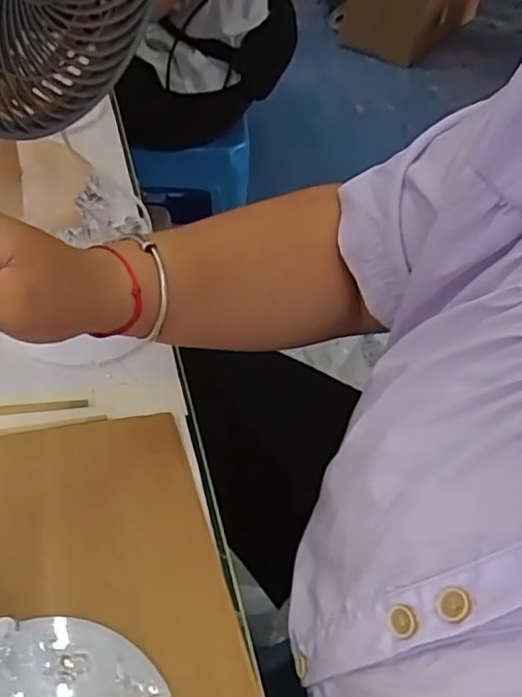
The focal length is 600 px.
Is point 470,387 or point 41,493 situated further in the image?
point 41,493

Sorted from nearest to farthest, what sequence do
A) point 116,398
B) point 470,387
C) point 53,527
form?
point 470,387
point 53,527
point 116,398

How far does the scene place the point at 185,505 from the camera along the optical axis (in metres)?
0.378

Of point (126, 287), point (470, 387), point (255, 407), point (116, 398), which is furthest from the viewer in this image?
point (255, 407)

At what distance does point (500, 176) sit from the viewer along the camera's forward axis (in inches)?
11.63

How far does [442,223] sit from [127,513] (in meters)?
0.234

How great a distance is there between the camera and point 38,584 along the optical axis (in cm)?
31.8

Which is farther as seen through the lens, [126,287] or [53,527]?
[53,527]

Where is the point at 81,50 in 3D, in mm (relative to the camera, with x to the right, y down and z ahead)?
(-137, -213, 451)

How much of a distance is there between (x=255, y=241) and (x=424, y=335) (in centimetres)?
11.7

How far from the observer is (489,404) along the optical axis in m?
0.258

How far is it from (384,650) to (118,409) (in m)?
0.243

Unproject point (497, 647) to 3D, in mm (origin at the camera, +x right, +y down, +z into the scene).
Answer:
(80, 109, 228)

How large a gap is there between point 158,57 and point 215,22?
0.436 feet

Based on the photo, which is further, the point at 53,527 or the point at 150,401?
the point at 150,401

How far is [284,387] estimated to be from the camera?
58.7 cm

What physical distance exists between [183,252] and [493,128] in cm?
15.1

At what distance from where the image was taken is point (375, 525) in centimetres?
27.6

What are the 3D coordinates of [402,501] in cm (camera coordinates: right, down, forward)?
(5.5, 6.7, 26.7)

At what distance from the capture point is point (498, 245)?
309 millimetres

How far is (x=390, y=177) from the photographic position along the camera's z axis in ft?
1.230

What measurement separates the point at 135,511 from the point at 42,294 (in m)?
0.171

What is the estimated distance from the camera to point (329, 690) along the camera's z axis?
0.301m
